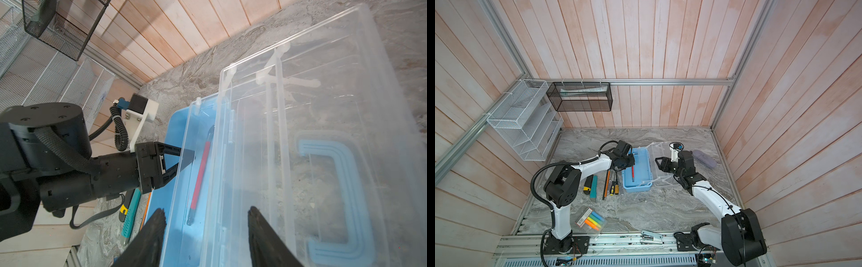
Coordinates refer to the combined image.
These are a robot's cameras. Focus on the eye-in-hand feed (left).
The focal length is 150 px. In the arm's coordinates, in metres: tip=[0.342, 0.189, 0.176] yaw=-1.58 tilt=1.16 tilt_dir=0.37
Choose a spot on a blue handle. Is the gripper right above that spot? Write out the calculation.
Blue handle: at (354, 199)
Going straight down, the gripper lands at: (277, 221)
Gap right in the image ≈ 0.086 m
Gap up in the image ≈ 0.019 m
Image right, in the arm's axes = (cos(yaw), sin(yaw)) = (cos(-1.58), sin(-1.58)) = (-0.009, -1.000)
Image up, in the arm's axes = (-sin(yaw), cos(yaw)) = (1.000, -0.009)
Move = gap right × image right + gap up × image up = 0.086 × (-0.009, -1.000) + 0.019 × (1.000, -0.009) = (0.018, -0.086) m
Goal = tip + move = (0.342, 0.189) + (0.018, -0.086) = (0.360, 0.103) m
Length of the move = √(0.018² + (-0.086)²) = 0.088 m
Lined up (within 0.02 m)? 0.088 ≥ 0.02, so no
